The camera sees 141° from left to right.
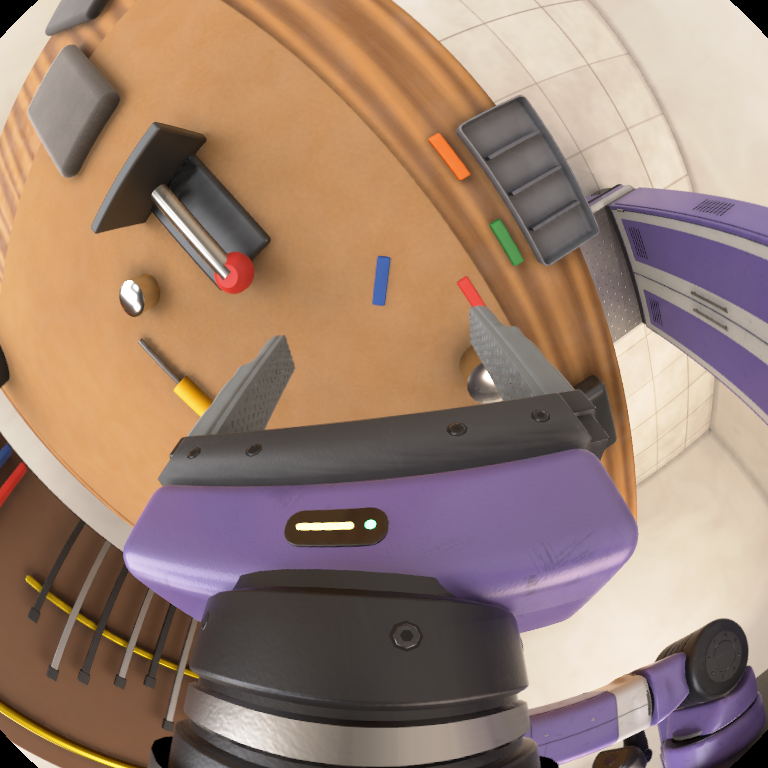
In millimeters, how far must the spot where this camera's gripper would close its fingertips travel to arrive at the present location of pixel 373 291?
129

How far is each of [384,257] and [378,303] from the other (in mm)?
46

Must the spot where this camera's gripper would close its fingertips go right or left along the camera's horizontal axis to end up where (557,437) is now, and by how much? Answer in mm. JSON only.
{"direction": "right", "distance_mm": 42}

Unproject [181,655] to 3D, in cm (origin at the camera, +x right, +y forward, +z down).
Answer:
(-72.2, 63.4, 96.8)

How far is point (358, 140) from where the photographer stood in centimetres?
21.8

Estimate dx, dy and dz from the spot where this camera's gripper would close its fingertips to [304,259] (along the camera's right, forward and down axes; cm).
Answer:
(-7.3, 9.5, -9.3)

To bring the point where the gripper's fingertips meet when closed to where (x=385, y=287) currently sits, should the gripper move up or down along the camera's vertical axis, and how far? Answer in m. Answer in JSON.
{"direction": "up", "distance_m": 0.066}

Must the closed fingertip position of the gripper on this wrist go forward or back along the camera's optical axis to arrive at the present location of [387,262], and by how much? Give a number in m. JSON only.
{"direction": "forward", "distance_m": 0.095}

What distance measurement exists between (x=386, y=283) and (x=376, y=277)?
0.011 metres

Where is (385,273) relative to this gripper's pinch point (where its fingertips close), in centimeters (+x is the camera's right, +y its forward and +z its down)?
(0.5, 10.1, -7.8)

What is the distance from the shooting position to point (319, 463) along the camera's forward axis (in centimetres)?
6.6

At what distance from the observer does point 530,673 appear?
123.7 cm

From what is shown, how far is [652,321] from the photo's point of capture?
800mm

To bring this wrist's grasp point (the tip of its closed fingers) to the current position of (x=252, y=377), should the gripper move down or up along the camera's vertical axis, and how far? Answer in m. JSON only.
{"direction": "down", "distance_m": 0.024}

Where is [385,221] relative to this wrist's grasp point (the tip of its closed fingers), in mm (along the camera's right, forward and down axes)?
(5, 76, -122)

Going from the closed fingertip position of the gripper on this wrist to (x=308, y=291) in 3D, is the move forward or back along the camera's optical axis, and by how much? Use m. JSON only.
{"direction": "forward", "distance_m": 0.112}

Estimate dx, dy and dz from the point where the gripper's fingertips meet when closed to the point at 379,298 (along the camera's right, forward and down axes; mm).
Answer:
(-1, 114, -56)

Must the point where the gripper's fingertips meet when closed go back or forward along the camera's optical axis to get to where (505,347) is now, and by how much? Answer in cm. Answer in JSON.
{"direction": "back", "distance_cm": 6.1}

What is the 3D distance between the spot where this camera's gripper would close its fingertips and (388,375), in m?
0.163
